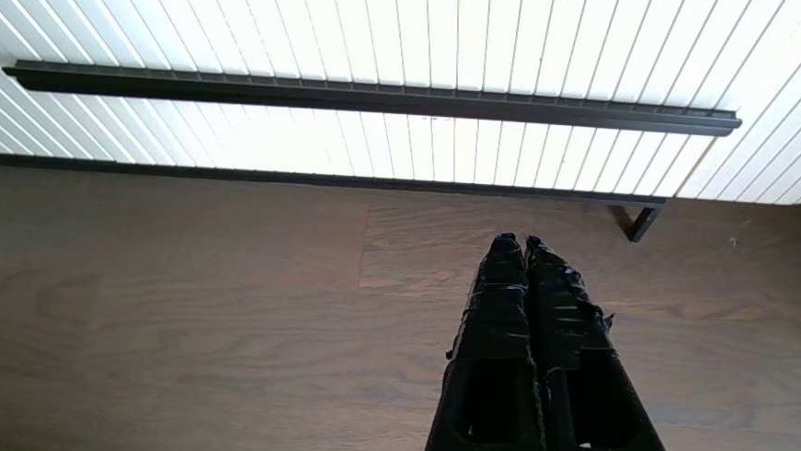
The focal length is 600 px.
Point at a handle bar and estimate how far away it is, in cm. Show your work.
Pixel: (374, 99)
Edge pixels: (5, 74), (741, 123)
Span in pixels = sqrt((741 - 5)^2 + (123 - 74)^2) = 738 px
Physical span ≈ 60.2 cm
Distance from the camera = focal length * physical span / span in pixels = 600 * 60.2 / 738 = 48.9 cm
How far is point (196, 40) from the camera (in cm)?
45.2
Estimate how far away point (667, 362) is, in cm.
69.2
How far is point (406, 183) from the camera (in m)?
0.656
